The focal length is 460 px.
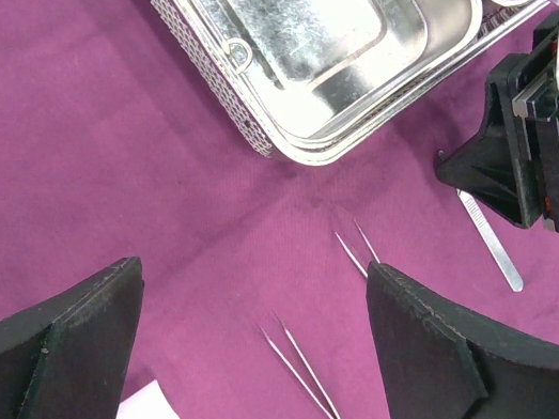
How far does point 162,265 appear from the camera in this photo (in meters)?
0.284

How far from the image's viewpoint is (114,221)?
0.276 m

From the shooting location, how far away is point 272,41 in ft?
0.990

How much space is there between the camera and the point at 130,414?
10.13 inches

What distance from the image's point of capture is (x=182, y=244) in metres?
0.287

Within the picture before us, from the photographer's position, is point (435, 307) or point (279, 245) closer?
point (435, 307)

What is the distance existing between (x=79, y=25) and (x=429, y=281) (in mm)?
287

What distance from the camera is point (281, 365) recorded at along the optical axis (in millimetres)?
304

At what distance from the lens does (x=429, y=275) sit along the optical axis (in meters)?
0.335

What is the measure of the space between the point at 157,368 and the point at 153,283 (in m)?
0.053

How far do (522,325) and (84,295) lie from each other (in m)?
0.347

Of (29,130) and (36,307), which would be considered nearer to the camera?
(36,307)

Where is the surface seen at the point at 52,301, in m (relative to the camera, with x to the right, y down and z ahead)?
(-0.052, 0.021, 0.103)

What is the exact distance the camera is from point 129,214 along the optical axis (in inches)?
10.99

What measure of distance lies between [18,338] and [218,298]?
21.6 cm

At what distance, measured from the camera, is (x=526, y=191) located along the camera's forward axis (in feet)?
0.841

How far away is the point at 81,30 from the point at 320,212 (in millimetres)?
187

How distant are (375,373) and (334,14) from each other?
24.8 centimetres

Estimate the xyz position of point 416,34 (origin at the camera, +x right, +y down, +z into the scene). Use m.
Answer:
(0.096, -0.123, 0.329)

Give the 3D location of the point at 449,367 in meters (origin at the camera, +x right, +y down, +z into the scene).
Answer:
(0.031, 0.029, 0.086)

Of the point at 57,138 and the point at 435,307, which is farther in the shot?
the point at 57,138
